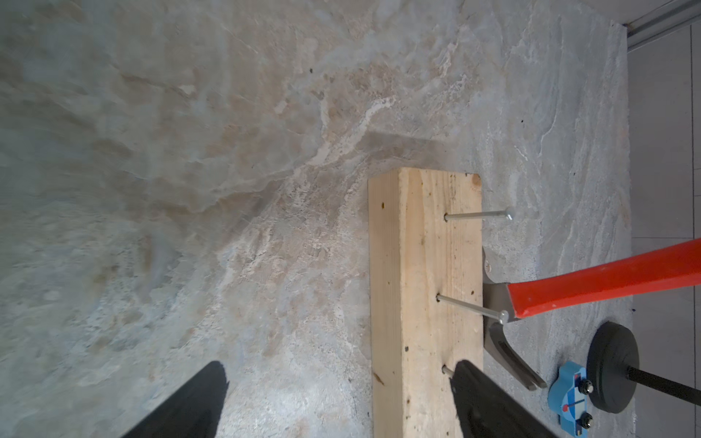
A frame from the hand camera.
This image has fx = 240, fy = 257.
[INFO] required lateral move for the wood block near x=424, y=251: Right.
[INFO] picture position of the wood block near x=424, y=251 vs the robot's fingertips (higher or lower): Higher.
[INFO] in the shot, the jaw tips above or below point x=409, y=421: Above.
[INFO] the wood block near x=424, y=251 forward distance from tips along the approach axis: 0.08 m.
